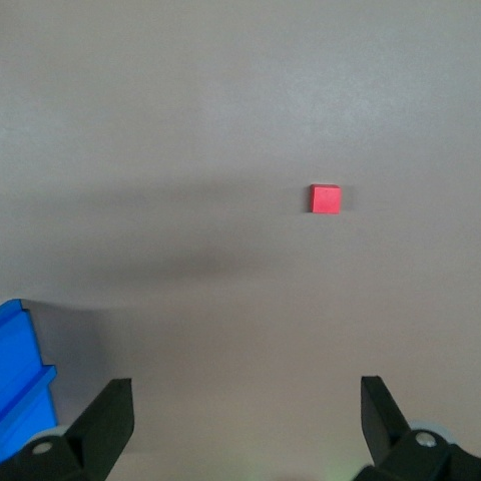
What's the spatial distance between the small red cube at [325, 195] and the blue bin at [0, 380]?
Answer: 49.2 cm.
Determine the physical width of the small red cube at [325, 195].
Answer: 4.0 cm.
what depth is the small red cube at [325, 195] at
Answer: 51.8 cm.
